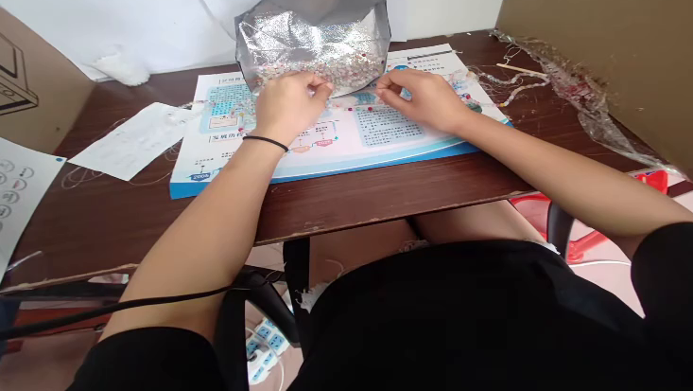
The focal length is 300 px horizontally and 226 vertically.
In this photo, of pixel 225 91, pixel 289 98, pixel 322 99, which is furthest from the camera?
pixel 225 91

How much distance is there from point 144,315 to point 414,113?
1.046 ft

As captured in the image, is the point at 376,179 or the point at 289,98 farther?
the point at 376,179

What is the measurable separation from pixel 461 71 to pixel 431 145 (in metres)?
0.19

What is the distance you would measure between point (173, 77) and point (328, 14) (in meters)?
0.31

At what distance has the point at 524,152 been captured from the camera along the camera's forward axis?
0.28m

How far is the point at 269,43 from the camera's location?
15.79 inches

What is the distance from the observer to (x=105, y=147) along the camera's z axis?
0.43 meters

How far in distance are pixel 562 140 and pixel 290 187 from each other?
0.34m

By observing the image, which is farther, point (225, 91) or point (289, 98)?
point (225, 91)

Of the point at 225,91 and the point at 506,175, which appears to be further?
the point at 225,91

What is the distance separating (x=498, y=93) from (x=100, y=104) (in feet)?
1.95

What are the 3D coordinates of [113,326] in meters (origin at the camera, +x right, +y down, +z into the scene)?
(-0.166, 0.121, 0.272)

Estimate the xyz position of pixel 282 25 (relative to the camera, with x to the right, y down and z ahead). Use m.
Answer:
(-0.092, -0.313, 0.379)

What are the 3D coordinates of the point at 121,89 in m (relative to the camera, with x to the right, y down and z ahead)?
(-0.365, -0.230, 0.498)

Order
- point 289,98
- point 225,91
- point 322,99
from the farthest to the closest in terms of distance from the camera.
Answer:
point 225,91
point 322,99
point 289,98

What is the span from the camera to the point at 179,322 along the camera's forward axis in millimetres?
278

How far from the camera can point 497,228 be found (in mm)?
458

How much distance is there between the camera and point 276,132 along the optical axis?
0.31 meters

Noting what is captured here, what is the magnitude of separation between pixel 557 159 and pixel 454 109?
4.72 inches

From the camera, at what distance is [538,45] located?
384mm

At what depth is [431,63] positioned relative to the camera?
42.5cm

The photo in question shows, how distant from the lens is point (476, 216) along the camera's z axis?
1.546 ft
